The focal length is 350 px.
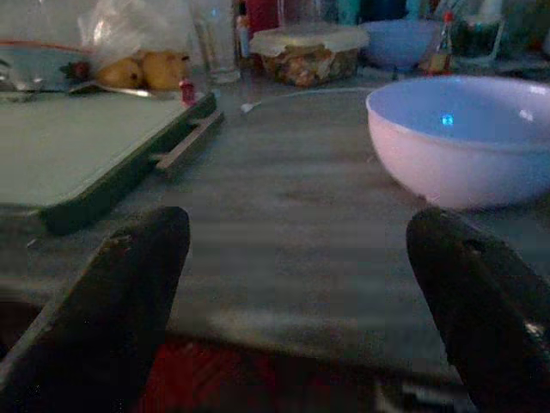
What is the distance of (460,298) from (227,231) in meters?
0.172

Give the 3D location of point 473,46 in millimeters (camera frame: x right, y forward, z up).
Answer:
(313, 551, 256)

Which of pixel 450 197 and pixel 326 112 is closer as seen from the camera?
pixel 450 197

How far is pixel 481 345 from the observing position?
6.6 centimetres

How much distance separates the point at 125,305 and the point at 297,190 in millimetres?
211

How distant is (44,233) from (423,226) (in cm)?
23.6

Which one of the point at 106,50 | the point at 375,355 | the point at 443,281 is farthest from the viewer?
the point at 106,50

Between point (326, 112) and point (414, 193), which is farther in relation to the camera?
point (326, 112)

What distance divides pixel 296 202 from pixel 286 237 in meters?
0.040

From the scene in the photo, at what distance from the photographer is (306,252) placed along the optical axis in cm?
20.9

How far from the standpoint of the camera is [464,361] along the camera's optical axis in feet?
0.236

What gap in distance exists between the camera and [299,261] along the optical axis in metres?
0.202

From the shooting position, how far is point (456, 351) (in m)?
0.075

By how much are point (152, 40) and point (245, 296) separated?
0.423 m

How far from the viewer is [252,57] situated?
0.555 meters

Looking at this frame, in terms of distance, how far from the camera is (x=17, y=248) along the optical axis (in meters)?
0.222

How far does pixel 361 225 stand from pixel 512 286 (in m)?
0.164

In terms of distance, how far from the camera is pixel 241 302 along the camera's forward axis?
18.2cm

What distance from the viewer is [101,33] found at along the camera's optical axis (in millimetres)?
455

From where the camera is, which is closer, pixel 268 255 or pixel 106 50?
pixel 268 255

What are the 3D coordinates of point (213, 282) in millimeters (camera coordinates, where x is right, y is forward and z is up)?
(-35, 193, -42)

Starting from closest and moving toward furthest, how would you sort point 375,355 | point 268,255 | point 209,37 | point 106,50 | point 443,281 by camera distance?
point 443,281
point 375,355
point 268,255
point 106,50
point 209,37

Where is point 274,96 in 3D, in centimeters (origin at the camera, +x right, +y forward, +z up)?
(-0.4, 45.9, 14.5)
